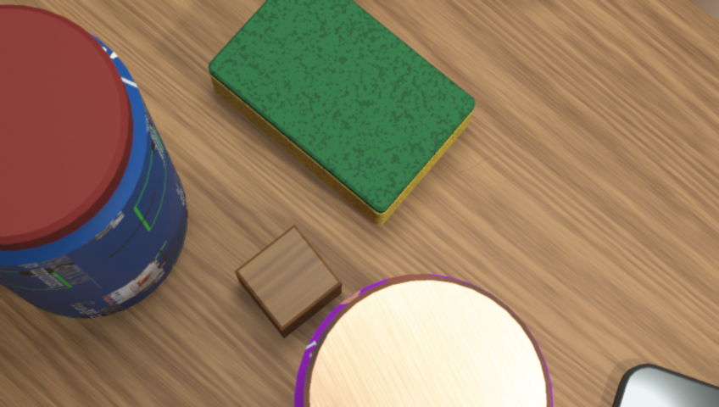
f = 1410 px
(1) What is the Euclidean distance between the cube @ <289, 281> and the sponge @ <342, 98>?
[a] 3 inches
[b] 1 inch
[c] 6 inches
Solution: [a]
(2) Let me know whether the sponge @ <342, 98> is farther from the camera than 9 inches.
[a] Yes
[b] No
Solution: [a]
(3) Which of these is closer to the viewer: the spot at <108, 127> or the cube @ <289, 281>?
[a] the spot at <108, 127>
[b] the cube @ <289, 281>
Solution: [a]
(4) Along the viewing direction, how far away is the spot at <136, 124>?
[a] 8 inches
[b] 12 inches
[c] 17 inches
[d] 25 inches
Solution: [c]
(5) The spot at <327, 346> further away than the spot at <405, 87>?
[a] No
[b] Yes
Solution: [a]
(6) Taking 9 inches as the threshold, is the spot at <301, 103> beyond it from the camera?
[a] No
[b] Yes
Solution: [b]
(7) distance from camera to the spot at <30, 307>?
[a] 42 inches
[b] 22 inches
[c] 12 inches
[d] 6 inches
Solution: [b]
